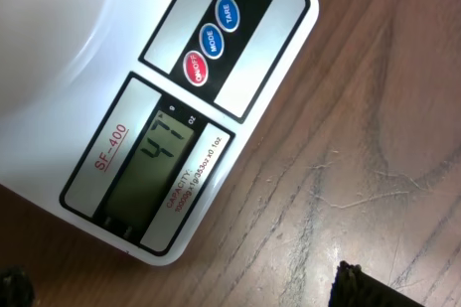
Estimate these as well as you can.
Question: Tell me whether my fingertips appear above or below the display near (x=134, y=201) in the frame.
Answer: Below

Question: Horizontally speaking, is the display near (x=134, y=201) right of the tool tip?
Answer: No

